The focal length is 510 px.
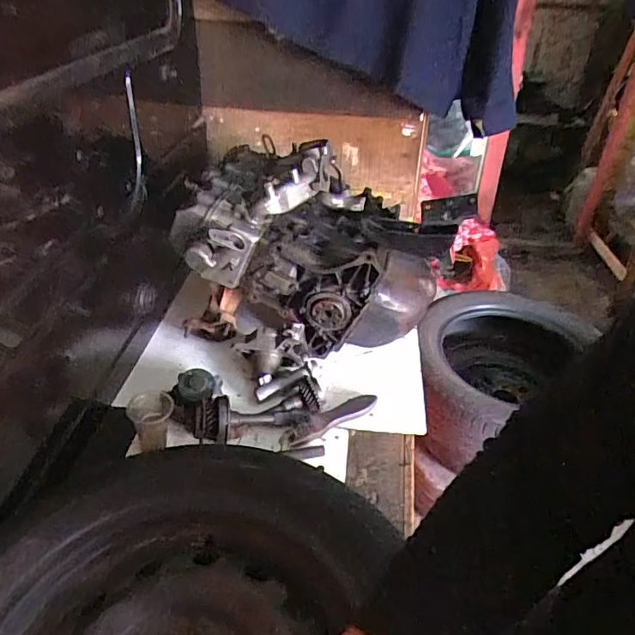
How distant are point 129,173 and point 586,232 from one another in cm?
205.5

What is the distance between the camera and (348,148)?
3.969 feet

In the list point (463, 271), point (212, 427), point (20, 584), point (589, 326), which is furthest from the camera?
point (463, 271)

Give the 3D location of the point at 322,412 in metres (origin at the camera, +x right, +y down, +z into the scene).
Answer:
(0.008, 0.167, 0.905)

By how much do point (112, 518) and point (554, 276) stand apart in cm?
225.1

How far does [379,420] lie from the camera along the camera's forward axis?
91.9 centimetres

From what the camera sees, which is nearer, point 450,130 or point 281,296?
point 281,296

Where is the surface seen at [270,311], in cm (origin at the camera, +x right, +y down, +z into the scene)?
(-9.3, -1.1, 102.1)

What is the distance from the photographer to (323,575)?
1.780ft

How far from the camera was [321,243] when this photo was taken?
3.219ft

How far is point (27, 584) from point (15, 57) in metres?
0.820

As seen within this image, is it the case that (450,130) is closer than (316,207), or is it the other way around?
(316,207)

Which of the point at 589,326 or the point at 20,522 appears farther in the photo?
the point at 589,326

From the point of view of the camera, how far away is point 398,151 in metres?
1.191

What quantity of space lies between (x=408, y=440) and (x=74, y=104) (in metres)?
0.803

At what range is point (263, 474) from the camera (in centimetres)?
62.6

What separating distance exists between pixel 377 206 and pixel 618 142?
1993 mm

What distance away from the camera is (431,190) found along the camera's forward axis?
2.355m

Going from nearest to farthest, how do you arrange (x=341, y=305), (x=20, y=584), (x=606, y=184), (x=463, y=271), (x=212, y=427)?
(x=20, y=584), (x=212, y=427), (x=341, y=305), (x=463, y=271), (x=606, y=184)

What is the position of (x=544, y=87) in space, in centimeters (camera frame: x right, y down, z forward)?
(100.9, -102.4, 228.7)

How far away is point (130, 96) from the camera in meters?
0.890

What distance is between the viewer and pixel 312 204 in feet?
3.196

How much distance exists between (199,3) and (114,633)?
1076 millimetres
